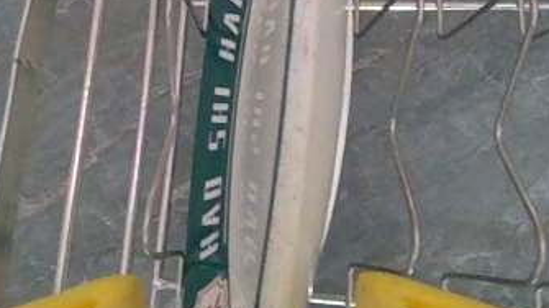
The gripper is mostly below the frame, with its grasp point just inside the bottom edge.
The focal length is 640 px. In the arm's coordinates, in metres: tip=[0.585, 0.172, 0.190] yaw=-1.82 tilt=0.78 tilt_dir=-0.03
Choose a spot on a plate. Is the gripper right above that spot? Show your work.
Plate: pixel (297, 40)
Going straight down, the gripper lands at: (250, 304)
Offset right in the picture ≈ 0.010 m
Offset up in the picture ≈ 0.035 m
Picture right, in the arm's axes = (cos(yaw), sin(yaw)) = (cos(-1.82), sin(-1.82)) = (-0.247, -0.969)
Picture up, in the arm's axes = (-sin(yaw), cos(yaw)) = (0.969, -0.247)
Move = offset right × picture right + offset up × picture up = 0.010 × (-0.247, -0.969) + 0.035 × (0.969, -0.247) = (0.031, -0.018) m
Goal = tip + move = (0.585, 0.172) + (0.031, -0.018) = (0.616, 0.154) m
Distance to move = √(0.031² + (-0.018)²) = 0.036 m
Lined up (within 0.02 m)? 0.036 ≥ 0.02, so no
